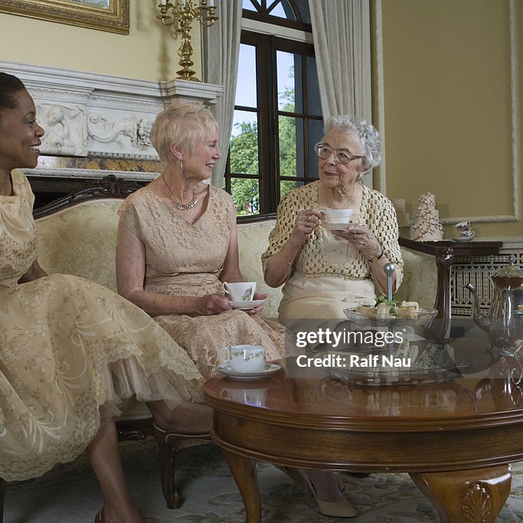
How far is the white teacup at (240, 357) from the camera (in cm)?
187.0
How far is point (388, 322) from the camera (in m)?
1.913
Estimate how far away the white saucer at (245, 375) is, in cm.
185.7
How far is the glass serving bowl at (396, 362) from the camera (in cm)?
183.3
